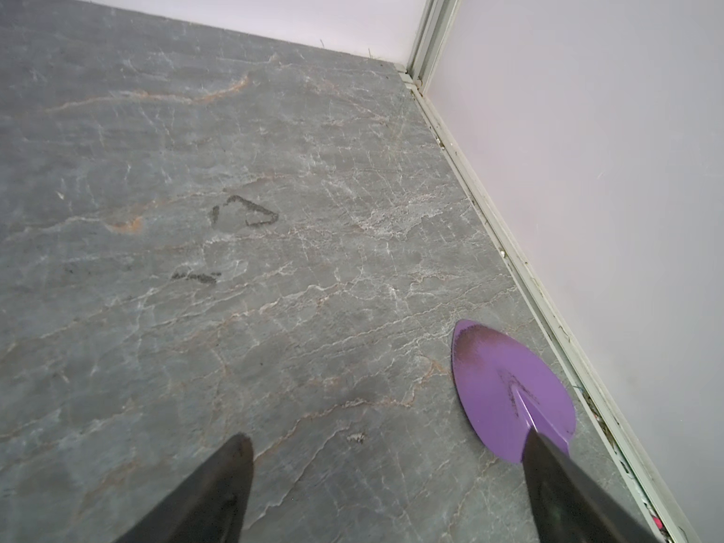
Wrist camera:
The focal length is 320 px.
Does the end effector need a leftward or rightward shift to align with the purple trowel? right
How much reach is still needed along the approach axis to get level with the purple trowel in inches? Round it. 4 inches
